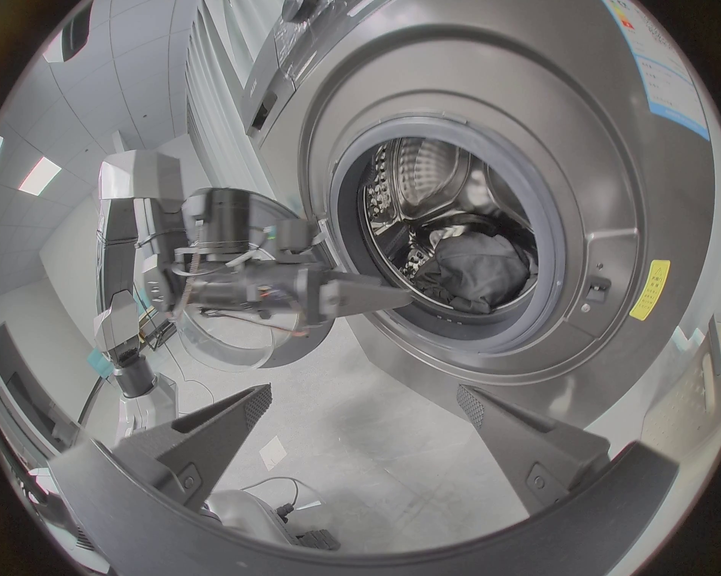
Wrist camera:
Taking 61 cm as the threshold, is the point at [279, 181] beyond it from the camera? No
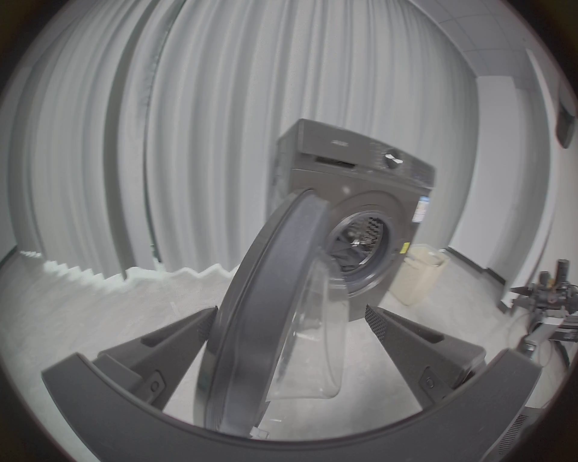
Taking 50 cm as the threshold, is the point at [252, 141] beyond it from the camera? Yes
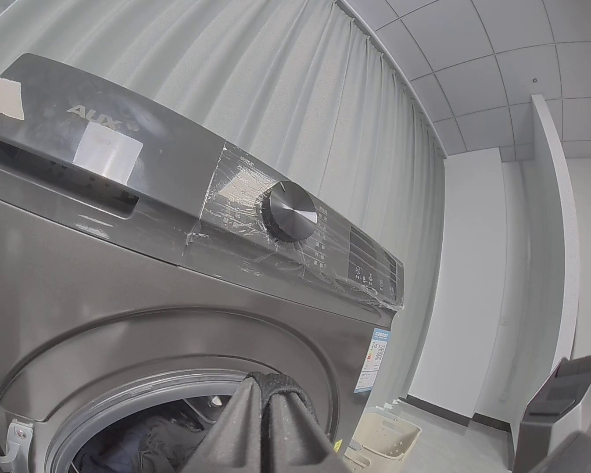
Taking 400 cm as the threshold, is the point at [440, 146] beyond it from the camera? No
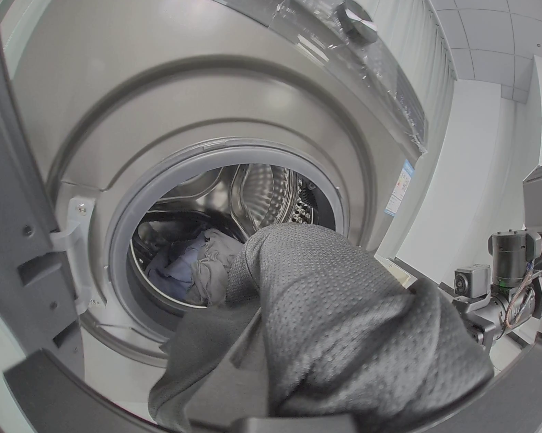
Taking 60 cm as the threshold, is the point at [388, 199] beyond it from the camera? No
